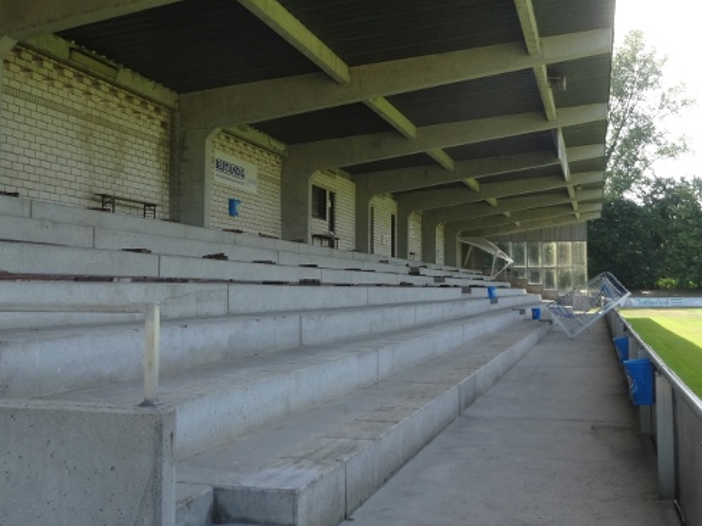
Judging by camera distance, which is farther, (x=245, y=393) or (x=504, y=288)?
(x=504, y=288)

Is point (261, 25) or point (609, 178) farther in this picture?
point (609, 178)

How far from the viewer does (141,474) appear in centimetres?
299

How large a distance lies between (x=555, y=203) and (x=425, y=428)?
3373 cm

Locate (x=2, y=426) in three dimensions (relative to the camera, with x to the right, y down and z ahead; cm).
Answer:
(-131, 61, 321)

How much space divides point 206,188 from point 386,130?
6.68m

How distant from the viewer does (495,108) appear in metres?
19.8

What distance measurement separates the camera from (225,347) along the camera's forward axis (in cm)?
628

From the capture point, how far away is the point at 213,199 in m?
16.5

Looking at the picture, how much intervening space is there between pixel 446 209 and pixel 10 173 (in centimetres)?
2772

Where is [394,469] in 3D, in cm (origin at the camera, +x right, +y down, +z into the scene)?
(29, 140, 596)

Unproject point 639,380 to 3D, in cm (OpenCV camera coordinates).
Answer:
(240, 97, 737)

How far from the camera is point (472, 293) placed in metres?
24.4

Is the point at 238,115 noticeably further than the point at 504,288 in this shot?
No

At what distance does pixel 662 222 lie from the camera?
209 feet

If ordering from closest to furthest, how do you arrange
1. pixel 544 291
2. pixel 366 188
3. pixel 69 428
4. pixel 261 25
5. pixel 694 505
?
pixel 69 428
pixel 694 505
pixel 261 25
pixel 366 188
pixel 544 291

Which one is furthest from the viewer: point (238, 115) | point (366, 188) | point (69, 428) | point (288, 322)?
point (366, 188)

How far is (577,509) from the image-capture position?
17.3 feet

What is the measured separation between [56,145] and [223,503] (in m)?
9.01

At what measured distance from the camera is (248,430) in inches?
206

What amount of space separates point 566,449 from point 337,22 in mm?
7901

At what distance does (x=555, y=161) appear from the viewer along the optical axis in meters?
26.3

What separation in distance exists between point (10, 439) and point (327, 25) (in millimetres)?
10662
